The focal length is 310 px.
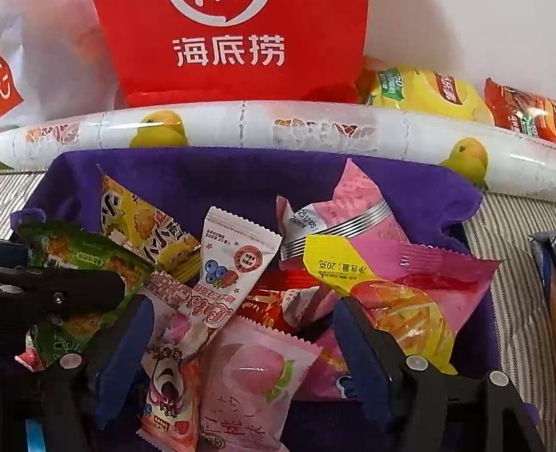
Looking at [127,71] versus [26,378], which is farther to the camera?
[127,71]

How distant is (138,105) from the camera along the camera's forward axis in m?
0.266

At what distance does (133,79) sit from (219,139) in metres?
0.122

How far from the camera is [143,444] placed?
0.364ft

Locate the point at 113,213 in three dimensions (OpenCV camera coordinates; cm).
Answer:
(-9.5, -0.7, 16.0)

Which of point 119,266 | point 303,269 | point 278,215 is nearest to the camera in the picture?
point 119,266

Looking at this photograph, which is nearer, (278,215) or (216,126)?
(278,215)

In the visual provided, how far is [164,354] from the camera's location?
0.412 ft

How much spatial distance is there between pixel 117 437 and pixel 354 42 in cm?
30.1

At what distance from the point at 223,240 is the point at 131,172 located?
0.439 ft

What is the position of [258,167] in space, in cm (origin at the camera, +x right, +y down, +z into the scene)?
(-1.4, -4.3, 22.3)

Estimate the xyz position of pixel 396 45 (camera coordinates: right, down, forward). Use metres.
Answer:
(0.149, -0.214, 0.305)

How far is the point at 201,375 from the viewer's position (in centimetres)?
12.0

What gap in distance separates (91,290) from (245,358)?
0.070m

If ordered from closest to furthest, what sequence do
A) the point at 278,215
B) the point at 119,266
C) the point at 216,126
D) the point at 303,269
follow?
the point at 119,266 < the point at 303,269 < the point at 278,215 < the point at 216,126

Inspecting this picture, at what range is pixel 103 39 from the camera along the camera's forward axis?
0.241 metres

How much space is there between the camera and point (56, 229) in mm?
114

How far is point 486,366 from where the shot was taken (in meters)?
0.128

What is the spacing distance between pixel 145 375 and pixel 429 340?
5.26 inches

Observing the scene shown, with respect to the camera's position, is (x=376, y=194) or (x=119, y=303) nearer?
(x=119, y=303)

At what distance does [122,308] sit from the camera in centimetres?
12.7

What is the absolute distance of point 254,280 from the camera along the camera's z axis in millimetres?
141

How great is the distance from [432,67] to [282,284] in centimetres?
34.2
